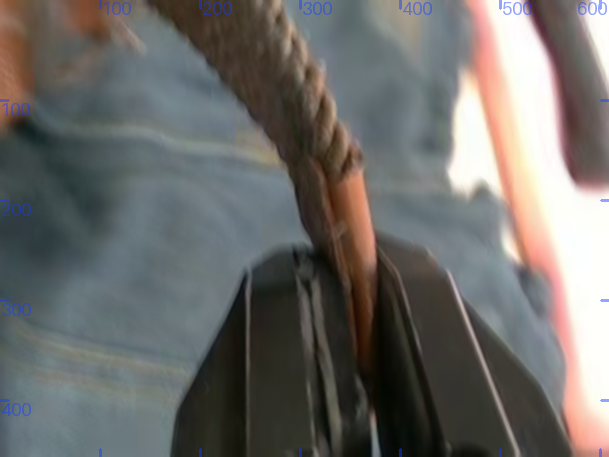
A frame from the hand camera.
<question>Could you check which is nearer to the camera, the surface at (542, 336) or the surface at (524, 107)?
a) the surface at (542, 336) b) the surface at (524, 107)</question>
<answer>a</answer>
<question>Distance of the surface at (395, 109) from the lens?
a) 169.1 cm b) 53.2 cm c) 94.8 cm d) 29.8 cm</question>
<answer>d</answer>
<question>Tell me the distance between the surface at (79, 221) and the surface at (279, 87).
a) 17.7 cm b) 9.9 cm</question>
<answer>b</answer>
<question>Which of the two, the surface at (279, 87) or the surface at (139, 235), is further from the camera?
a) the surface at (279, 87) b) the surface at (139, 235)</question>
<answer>b</answer>
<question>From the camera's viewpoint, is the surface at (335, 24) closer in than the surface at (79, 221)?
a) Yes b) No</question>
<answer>b</answer>
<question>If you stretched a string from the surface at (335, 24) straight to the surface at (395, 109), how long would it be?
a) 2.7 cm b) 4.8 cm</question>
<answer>b</answer>
